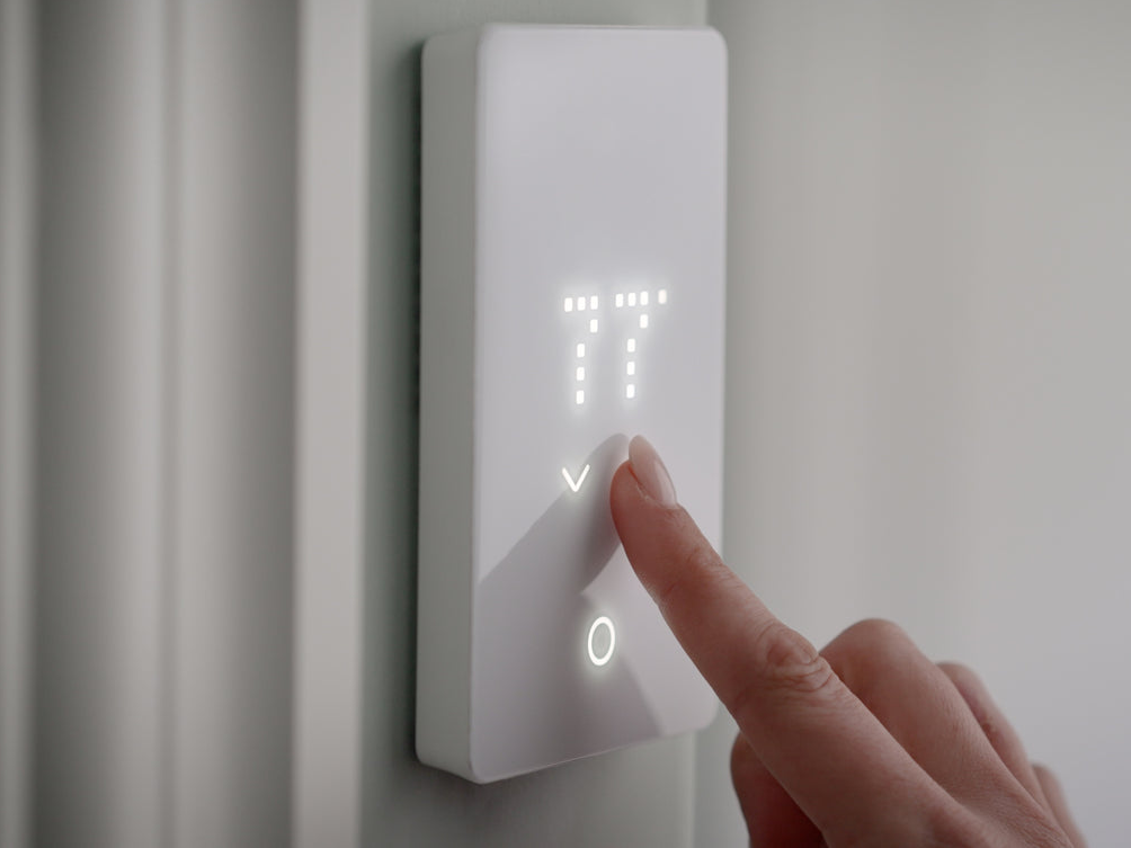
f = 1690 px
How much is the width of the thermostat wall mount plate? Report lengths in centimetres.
roughly 5.6 centimeters
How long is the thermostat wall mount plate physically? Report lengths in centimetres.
My estimate is 13.8 centimeters.
